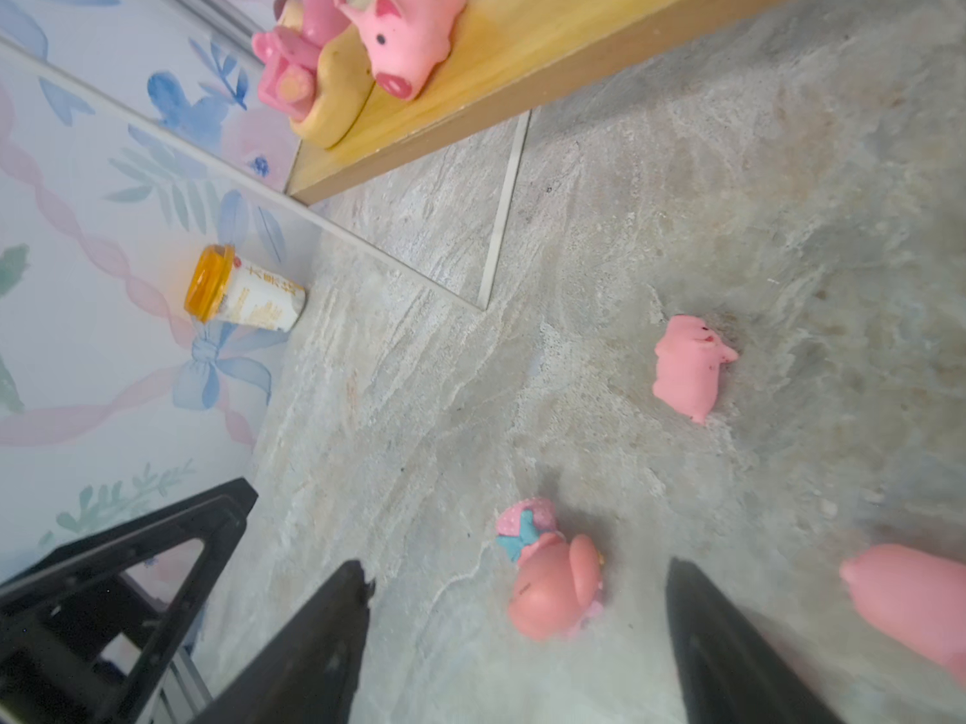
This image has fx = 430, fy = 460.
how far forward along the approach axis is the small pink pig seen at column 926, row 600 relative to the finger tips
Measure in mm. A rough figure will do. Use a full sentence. Along the gripper's pointing direction, the small pink pig seen at column 926, row 600 lies ahead of the fingertips by 36 millimetres.
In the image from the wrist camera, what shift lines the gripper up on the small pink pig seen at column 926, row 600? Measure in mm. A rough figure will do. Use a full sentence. To face the small pink pig seen at column 926, row 600 head-on, the hand should translate 141 millimetres right and 56 millimetres down.
